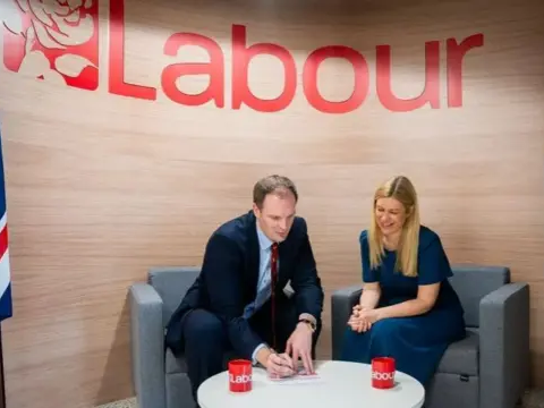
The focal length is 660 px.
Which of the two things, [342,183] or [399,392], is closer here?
[399,392]

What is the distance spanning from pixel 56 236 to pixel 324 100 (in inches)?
67.0

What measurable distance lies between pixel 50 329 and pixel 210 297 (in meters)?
0.96

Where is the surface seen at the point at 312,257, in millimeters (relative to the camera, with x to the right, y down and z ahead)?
(180, 241, 2950)

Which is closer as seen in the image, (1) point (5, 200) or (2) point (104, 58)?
(1) point (5, 200)

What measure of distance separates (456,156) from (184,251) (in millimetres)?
1603

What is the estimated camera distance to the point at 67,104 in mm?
3255

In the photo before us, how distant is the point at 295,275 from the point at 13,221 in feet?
4.29

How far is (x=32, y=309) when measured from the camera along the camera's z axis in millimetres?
3124

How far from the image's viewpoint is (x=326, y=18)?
3908 mm

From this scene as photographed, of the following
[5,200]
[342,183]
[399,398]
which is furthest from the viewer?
[342,183]

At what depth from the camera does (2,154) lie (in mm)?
2955

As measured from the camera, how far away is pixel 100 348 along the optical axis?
341cm

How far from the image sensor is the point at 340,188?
3914 mm

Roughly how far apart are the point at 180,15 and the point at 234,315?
1.83 m

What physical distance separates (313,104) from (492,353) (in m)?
1.83

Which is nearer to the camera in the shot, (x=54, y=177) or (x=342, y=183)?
(x=54, y=177)

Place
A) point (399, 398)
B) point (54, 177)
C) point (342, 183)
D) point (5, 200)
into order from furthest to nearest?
1. point (342, 183)
2. point (54, 177)
3. point (5, 200)
4. point (399, 398)

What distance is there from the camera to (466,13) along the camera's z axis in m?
3.62

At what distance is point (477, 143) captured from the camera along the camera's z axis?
3599 mm

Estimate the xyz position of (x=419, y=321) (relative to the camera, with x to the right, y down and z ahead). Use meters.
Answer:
(0.64, 0.51, 2.83)

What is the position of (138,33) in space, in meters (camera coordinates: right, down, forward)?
(-0.70, -0.89, 3.50)

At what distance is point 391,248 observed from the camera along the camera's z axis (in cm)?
302
